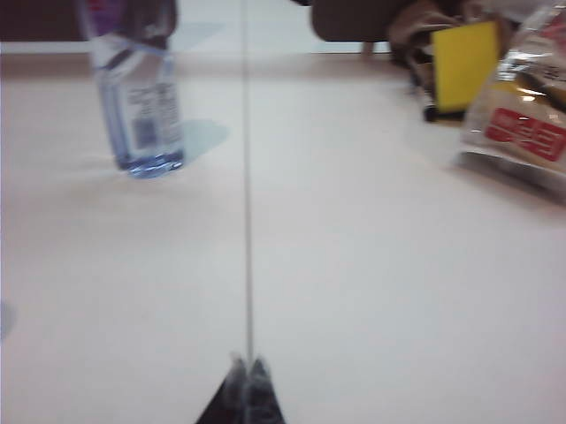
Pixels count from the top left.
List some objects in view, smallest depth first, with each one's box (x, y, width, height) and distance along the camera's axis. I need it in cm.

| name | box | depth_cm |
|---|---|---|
| clear plastic water bottle | [80, 0, 104, 178] | 30.0 |
| clear plastic snack bag | [463, 2, 103, 199] | 34.9 |
| yellow square pad | [432, 21, 67, 92] | 45.9 |
| dark brown chair | [0, 0, 82, 42] | 57.2 |
| dark brown chair | [311, 0, 103, 43] | 61.0 |

